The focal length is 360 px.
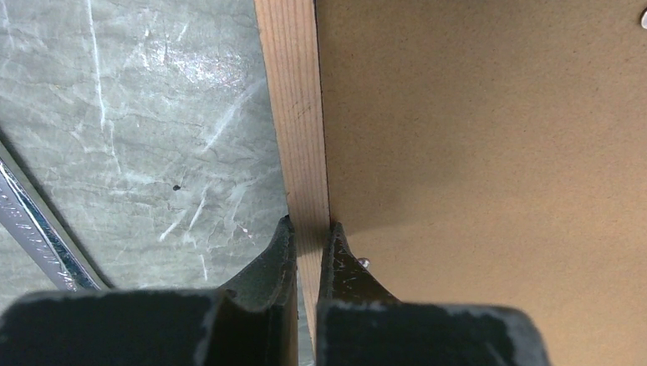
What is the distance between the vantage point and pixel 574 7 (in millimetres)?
101

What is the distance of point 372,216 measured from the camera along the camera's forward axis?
15.1 centimetres

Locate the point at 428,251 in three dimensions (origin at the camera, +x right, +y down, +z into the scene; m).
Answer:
(0.049, 0.032, 0.166)

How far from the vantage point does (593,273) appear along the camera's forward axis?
0.183 m

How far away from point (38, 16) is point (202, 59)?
0.045m

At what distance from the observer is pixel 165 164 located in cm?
13.8

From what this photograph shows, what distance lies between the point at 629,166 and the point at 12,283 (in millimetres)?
284

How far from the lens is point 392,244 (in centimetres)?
16.2

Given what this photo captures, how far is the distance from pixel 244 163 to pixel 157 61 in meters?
0.046

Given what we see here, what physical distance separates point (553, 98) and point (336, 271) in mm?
94

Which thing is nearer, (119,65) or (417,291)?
(119,65)

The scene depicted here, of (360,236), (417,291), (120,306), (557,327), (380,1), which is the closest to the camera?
(120,306)

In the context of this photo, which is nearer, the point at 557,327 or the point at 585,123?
the point at 585,123

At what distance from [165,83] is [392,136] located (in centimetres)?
7.8

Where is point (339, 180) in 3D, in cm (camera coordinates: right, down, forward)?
(0.6, -0.1, 13.8)

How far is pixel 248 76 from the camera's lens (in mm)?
118

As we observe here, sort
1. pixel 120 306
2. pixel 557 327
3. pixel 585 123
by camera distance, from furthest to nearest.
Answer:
pixel 557 327
pixel 585 123
pixel 120 306

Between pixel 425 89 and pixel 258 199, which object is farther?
pixel 258 199

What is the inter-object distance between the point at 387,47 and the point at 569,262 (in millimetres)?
149

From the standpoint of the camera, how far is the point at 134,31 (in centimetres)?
10.8

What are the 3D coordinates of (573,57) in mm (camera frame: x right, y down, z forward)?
(78, -39, 110)

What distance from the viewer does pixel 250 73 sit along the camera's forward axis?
0.385ft

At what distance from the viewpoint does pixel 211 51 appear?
0.369 ft
